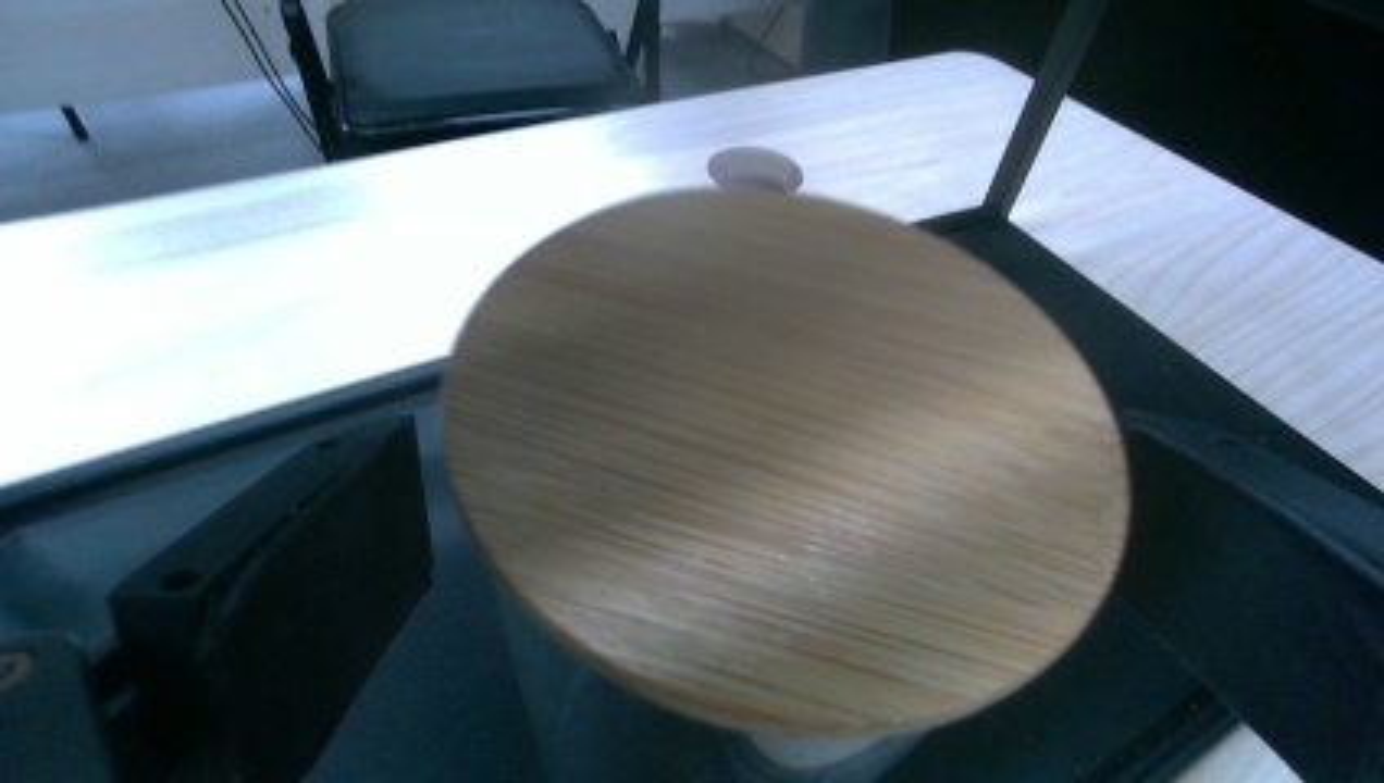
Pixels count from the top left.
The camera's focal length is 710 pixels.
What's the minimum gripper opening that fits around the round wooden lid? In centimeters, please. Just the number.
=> 6.3
